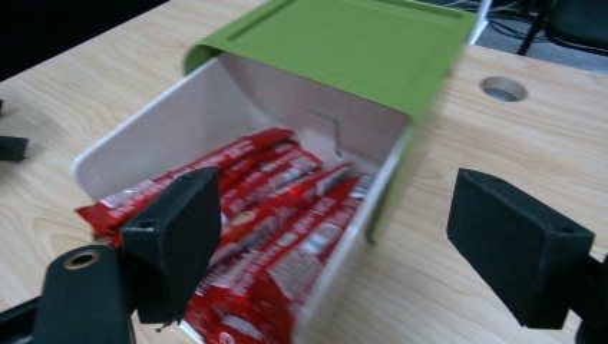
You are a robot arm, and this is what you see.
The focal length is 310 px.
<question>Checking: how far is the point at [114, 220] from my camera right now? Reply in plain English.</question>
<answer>15.6cm or so.</answer>
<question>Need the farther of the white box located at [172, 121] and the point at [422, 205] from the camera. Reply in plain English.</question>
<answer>The point at [422, 205] is the more distant one.</answer>
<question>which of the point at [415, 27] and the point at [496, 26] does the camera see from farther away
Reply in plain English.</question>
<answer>Probably the point at [496, 26].</answer>
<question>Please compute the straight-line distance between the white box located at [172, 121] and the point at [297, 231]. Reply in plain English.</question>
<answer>roughly 10.1cm</answer>
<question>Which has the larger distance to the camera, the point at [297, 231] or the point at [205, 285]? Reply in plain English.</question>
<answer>The point at [297, 231] is more distant.</answer>
